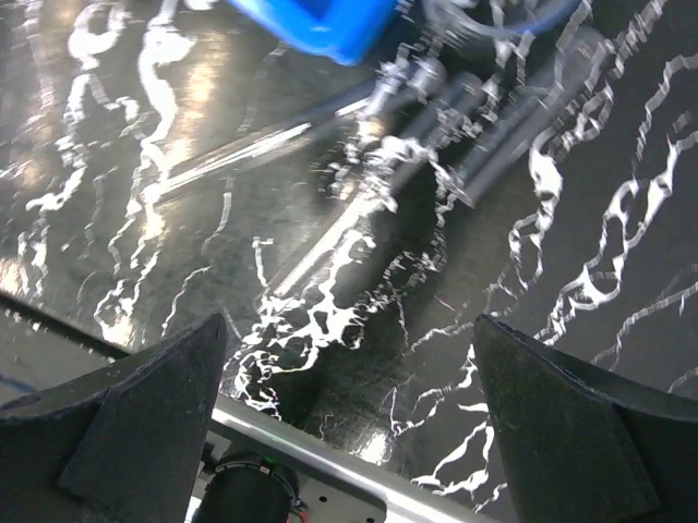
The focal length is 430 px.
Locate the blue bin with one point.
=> <317, 22>
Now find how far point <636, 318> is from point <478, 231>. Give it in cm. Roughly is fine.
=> 11 cm
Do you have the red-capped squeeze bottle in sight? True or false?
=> false
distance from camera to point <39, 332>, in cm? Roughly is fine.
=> 30 cm
